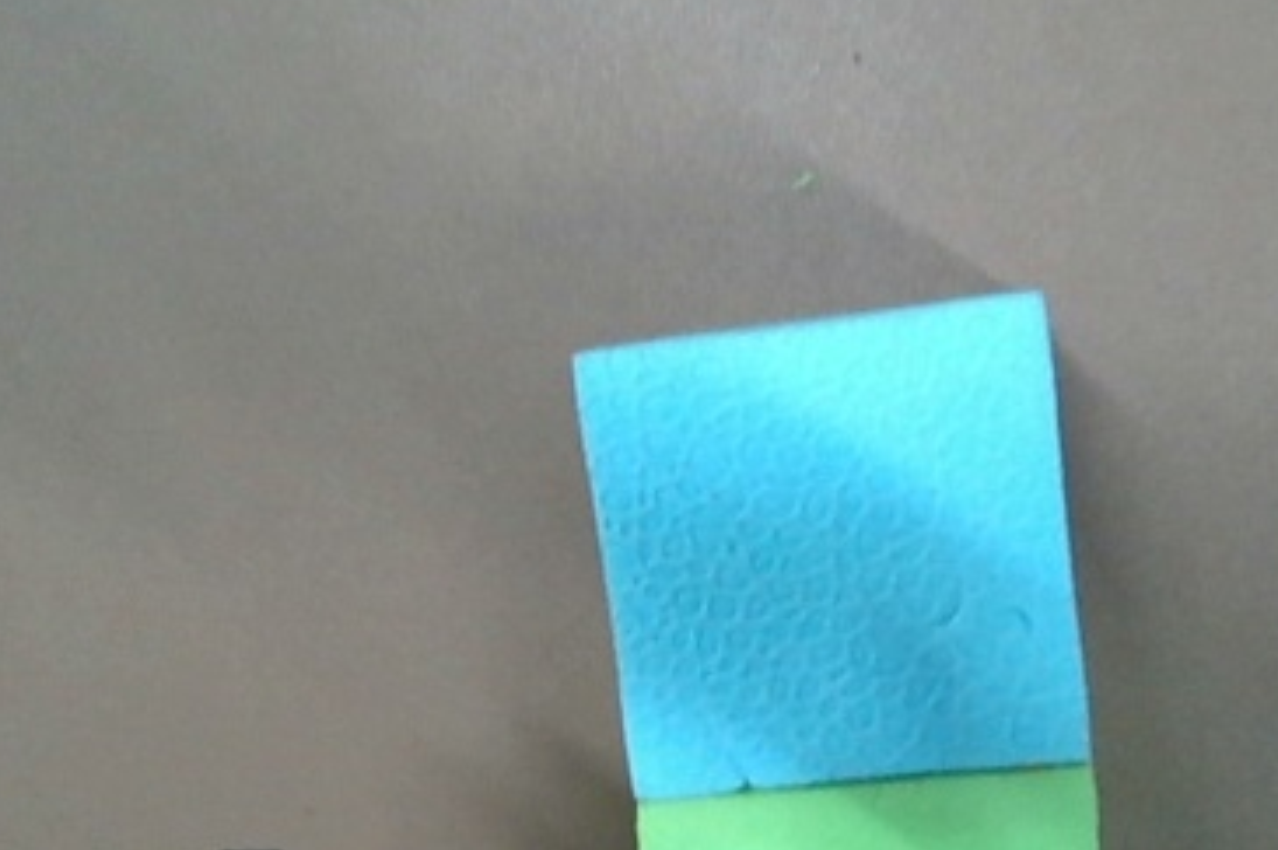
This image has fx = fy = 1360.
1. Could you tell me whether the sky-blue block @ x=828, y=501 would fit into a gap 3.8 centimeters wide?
Nope.
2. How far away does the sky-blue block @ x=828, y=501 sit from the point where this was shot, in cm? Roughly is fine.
17
